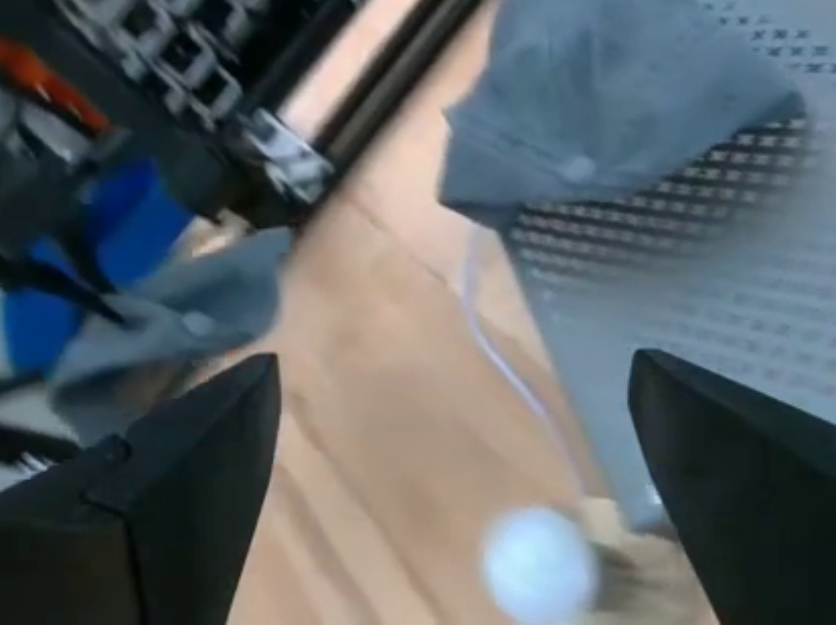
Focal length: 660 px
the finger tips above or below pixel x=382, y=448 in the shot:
above
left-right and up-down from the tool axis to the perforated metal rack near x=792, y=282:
18.4 cm right; 6.1 cm down
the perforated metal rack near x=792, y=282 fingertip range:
27.5 cm
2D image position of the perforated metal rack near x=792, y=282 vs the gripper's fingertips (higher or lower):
higher
